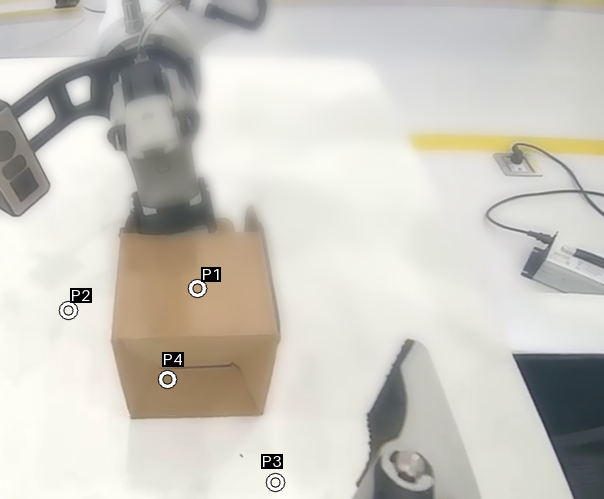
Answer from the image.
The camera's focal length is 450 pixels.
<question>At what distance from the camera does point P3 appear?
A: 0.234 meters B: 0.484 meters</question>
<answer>A</answer>
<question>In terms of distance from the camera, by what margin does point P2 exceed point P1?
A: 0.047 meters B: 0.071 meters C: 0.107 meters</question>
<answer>B</answer>
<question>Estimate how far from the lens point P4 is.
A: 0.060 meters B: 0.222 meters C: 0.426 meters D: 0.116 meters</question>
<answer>B</answer>
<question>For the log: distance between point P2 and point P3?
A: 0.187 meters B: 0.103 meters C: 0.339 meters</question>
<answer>A</answer>
